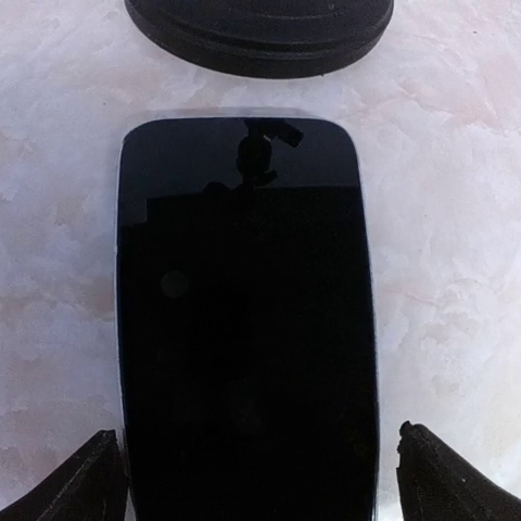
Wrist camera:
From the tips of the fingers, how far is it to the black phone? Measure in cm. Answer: 3.4 cm
